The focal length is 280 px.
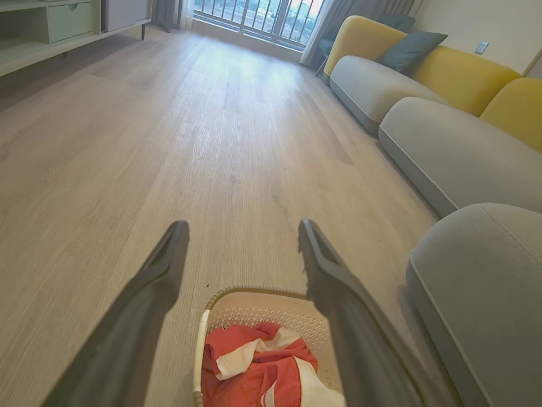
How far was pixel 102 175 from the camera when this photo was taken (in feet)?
2.740

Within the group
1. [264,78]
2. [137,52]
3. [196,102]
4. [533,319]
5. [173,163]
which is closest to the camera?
[533,319]

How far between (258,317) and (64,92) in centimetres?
133.3

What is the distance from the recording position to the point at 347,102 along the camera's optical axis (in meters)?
2.354

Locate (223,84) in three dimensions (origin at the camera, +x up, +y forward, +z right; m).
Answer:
(0.856, 1.933, -0.347)

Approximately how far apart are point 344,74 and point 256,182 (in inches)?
76.40

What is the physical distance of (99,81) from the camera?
4.428 ft

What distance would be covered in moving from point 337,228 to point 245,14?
11.755 feet

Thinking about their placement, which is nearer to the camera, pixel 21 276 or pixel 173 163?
pixel 21 276

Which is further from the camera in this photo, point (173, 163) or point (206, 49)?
point (206, 49)

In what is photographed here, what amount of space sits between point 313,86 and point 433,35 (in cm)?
108.4

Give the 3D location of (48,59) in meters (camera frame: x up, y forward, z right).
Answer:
(0.801, 1.383, -1.230)

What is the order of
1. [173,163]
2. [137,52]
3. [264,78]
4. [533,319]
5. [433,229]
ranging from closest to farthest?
[533,319] < [433,229] < [173,163] < [137,52] < [264,78]

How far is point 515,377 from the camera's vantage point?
1.609 ft

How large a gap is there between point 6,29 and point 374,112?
2.015 meters

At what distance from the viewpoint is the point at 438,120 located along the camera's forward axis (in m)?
1.393

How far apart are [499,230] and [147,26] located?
3373 millimetres

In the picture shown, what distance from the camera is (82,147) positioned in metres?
0.902

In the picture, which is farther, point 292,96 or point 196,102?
point 292,96

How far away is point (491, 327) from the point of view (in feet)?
1.800

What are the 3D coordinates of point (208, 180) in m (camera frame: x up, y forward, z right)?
(0.086, 0.990, -0.232)

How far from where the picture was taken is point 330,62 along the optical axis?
2.969 metres

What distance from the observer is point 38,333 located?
0.470 meters
